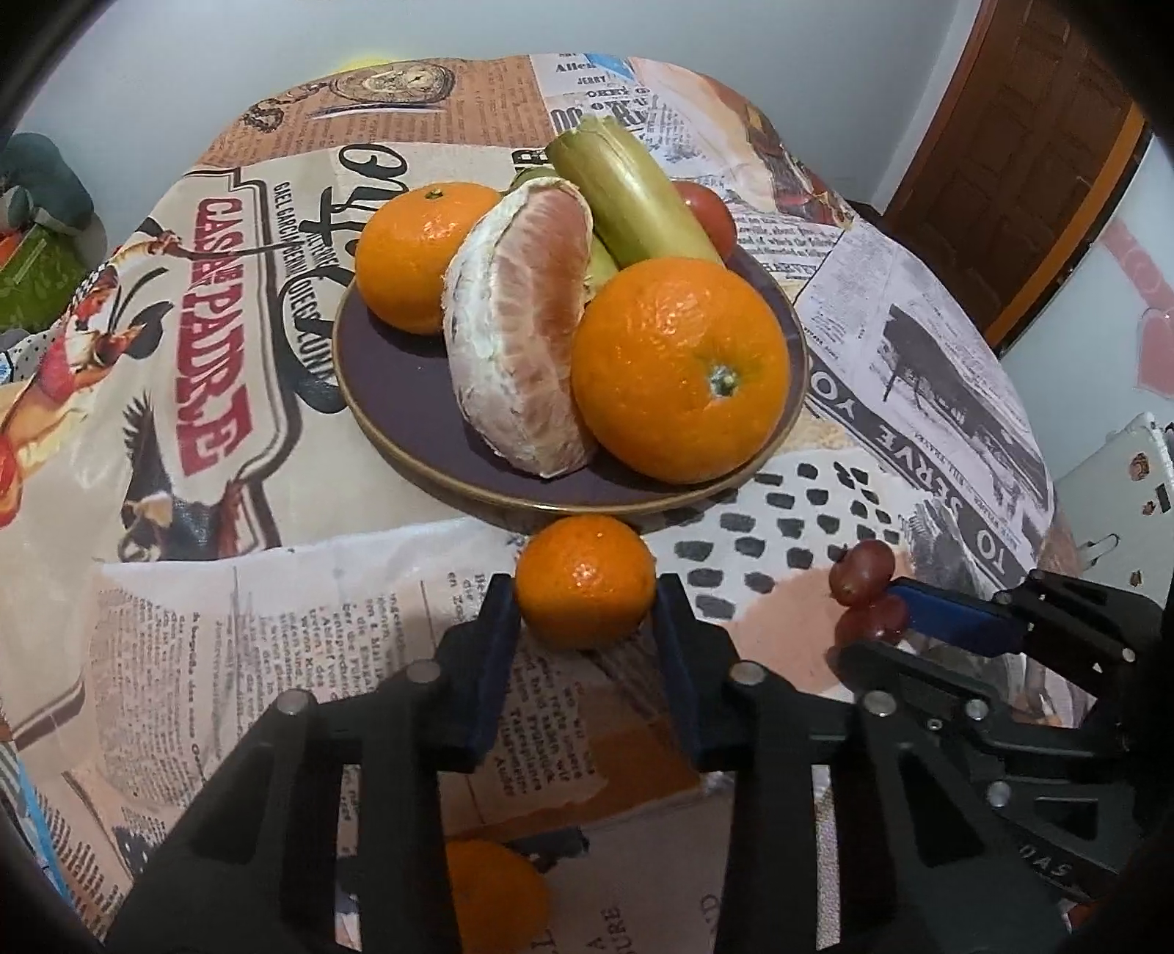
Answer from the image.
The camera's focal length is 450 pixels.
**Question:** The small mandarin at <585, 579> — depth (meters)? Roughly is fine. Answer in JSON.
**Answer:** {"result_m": 0.10}

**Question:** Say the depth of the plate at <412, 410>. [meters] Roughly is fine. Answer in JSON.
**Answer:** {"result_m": 0.14}

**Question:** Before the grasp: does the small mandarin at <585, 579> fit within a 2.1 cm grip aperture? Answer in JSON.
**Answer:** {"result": false}

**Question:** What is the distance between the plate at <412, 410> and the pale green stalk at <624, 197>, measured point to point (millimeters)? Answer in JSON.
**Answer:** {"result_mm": 106}

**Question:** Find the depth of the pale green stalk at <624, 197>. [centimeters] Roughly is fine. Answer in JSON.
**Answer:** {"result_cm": 14}

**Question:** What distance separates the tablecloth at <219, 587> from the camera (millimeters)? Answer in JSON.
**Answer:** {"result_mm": 113}

